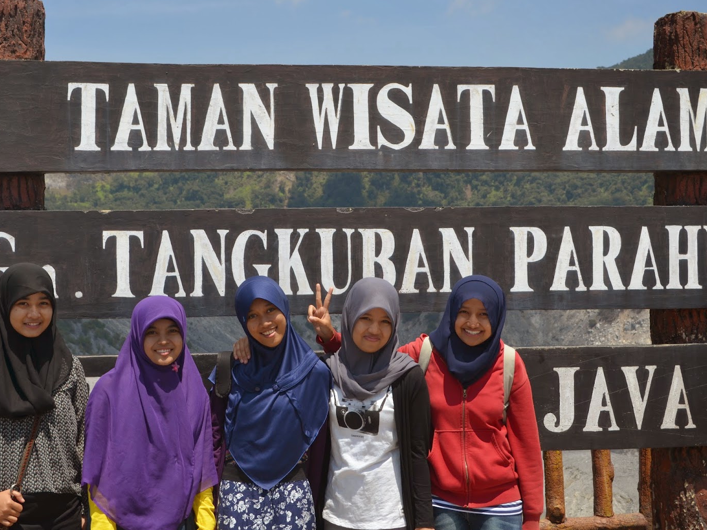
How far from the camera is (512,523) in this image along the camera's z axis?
300 centimetres

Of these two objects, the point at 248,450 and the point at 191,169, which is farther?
the point at 191,169

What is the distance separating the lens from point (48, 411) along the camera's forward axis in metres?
2.82

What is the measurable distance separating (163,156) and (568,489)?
66.8 ft

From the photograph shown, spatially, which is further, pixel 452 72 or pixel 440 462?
pixel 452 72

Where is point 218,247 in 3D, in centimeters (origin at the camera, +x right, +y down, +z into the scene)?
(-68, -9, 382)

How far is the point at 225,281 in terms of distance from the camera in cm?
383

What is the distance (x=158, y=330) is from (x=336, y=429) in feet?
2.58

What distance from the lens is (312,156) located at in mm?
3914

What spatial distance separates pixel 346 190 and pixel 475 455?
44190 millimetres

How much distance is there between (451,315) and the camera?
122 inches

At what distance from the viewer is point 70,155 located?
12.3 feet

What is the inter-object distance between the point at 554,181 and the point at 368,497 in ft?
118

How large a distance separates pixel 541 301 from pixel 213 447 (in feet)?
6.39

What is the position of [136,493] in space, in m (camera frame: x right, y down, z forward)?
(-0.81, 0.85, 2.80)

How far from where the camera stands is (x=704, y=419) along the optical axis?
4.14m

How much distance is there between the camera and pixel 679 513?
4.13 meters

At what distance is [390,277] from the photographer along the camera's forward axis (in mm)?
3936

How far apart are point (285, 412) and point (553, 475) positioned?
8.46 feet

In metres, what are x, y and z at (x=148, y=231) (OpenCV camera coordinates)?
(-1.03, -0.17, 3.79)

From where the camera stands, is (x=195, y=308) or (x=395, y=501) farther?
(x=195, y=308)
